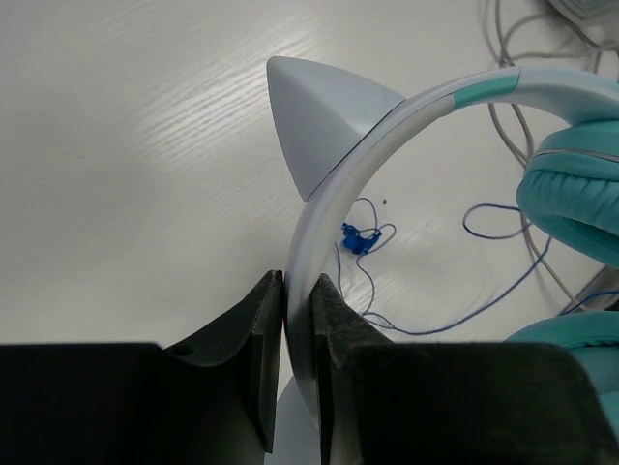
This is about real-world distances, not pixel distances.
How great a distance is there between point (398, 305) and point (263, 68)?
0.24m

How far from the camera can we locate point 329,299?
0.11 meters

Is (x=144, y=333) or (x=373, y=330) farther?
(x=144, y=333)

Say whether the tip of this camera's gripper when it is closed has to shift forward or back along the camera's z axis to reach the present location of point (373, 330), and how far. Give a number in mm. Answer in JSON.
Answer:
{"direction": "back", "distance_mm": 61}

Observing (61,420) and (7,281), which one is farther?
(7,281)

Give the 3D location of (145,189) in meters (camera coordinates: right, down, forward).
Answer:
(-0.125, -0.036, 0.283)

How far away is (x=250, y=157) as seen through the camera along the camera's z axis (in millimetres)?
307

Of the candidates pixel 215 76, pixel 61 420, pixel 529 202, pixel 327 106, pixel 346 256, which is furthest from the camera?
pixel 346 256

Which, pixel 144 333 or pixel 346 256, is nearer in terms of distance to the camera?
pixel 144 333

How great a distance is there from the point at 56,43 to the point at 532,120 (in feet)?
1.43

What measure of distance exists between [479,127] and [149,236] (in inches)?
12.80

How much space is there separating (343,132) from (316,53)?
0.24 m

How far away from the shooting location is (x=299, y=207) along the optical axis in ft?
1.05

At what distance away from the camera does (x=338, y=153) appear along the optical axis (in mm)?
123

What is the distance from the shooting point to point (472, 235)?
37.7 centimetres

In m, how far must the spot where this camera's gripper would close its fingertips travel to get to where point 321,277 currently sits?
0.02

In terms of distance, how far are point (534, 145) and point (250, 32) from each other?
1.020 ft

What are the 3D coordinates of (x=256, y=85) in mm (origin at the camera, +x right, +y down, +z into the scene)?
(-45, -124, 308)

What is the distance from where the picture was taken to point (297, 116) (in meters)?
0.13

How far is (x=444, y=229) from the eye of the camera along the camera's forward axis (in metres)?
0.37

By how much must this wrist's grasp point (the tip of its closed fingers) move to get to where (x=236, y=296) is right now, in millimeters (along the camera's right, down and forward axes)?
(-55, 31, 156)

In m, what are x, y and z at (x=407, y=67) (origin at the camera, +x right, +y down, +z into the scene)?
(0.089, -0.159, 0.352)

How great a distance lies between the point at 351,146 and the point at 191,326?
227 mm

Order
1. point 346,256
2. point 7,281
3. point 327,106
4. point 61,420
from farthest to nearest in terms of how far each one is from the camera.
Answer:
point 346,256
point 7,281
point 327,106
point 61,420

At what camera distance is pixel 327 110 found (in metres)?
0.12

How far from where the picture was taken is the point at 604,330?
168mm

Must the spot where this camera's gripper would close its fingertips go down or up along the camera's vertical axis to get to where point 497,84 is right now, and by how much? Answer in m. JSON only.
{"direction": "up", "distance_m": 0.066}
